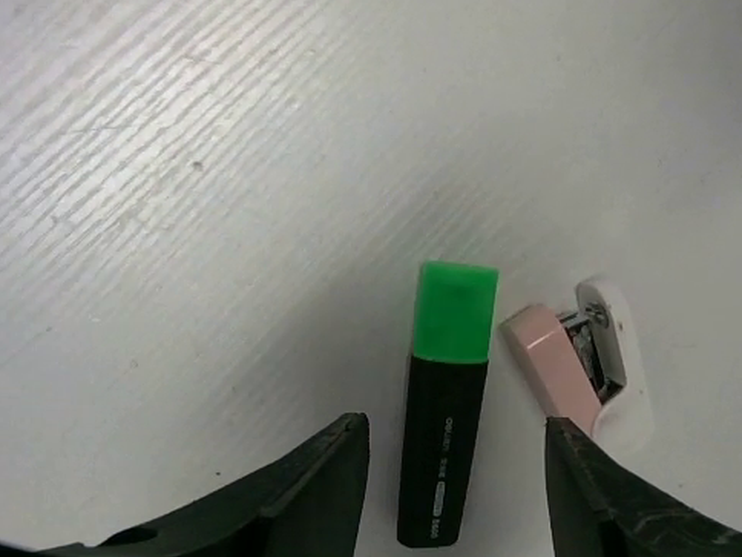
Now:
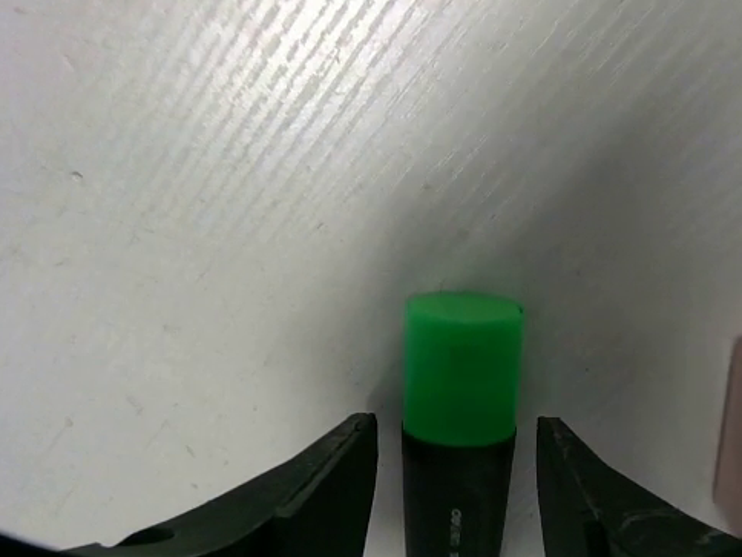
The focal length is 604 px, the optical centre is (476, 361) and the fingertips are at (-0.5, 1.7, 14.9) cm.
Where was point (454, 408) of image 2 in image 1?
[452, 333]
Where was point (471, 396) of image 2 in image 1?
[464, 324]
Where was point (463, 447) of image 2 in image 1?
[459, 364]
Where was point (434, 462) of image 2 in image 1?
[434, 376]
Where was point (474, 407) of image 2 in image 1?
[465, 332]
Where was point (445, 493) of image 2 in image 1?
[441, 402]
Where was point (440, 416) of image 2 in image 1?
[442, 341]
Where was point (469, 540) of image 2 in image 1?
[455, 446]
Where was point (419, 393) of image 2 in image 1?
[428, 324]
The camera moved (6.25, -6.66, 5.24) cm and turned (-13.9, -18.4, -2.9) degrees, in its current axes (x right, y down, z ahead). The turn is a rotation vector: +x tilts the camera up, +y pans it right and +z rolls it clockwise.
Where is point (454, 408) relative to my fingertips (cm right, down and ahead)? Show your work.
In image 1: (452, 333)
Lens distortion: small
Without the rotation = (452, 333) rotated by (13.9, 18.4, 2.9) degrees = (660, 180)
Shift in y = 180 - 408 = -228 px
Pixels from centre = 180 - 361 = -181 px
Depth = (focal length · move down - pixels from centre · move ahead) / shift = (604 · (-6.66) - (-181) · 5.24) / (-228) = (-4022.64 - (-948.44)) / (-228) = -3074.2 / (-228) = 13.5 cm
Right of the camera = (x - centre x) · depth / focal length = (454 - 476) · 13.5 / 604 = -0.5 cm
Down from the camera = (y - centre y) · depth / focal length = (408 - 361) · 13.5 / 604 = 1.1 cm
From the fingertips = (right, down, depth) - fingertips = (-0.5, 1.1, 13.5) - (-0.5, 1.7, 14.9) = (0.0, -0.6, -1.4) cm
If I closed now, would that point be between the fingertips? maybe
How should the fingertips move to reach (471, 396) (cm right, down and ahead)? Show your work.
In image 1: (464, 324)
Lens distortion: small
Without the rotation = (464, 324) rotated by (13.9, 18.4, 2.9) degrees = (675, 169)
Shift in y = 169 - 396 = -227 px
Pixels from centre = 169 - 361 = -192 px
Depth = (focal length · move down - pixels from centre · move ahead) / shift = (604 · (-6.66) - (-192) · 5.24) / (-227) = (-4022.64 - (-1006.08)) / (-227) = -3016.56 / (-227) = 13.3 cm
Right of the camera = (x - centre x) · depth / focal length = (471 - 476) · 13.3 / 604 = -0.1 cm
Down from the camera = (y - centre y) · depth / focal length = (396 - 361) · 13.3 / 604 = 0.8 cm
From the fingertips = (right, down, depth) - fingertips = (-0.1, 0.8, 13.3) - (-0.5, 1.7, 14.9) = (0.4, -0.9, -1.6) cm
If I closed now, would that point be between the fingertips? no
